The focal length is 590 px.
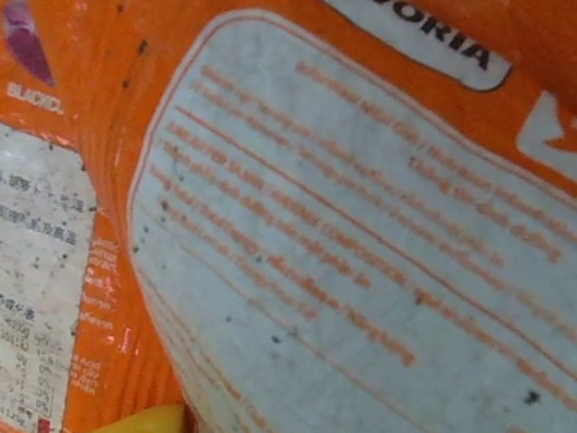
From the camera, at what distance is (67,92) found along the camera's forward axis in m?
0.069

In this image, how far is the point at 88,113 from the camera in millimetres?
67

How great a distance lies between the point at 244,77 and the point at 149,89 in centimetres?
1.1

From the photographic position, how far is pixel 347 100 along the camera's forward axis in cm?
5.6

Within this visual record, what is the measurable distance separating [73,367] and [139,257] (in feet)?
0.107

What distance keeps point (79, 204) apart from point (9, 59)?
0.82 inches

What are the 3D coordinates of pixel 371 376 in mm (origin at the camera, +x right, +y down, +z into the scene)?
(7, 15, 55)

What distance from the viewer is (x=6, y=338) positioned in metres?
0.088

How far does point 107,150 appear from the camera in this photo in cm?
6.6

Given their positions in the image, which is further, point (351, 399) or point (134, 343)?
point (134, 343)

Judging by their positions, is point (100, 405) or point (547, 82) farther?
point (100, 405)

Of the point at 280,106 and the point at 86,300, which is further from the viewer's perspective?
the point at 86,300

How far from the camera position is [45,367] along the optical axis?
3.45 inches

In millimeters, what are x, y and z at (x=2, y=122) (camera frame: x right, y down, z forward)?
(-38, -13, 75)

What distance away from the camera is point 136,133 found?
0.063 m

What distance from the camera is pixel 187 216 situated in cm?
6.0

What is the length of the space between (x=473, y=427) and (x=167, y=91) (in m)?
0.043

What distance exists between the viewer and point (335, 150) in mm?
55

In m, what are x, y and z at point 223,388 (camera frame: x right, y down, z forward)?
(-0.007, 0.018, 0.061)

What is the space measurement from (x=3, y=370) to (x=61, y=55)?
5.3 cm
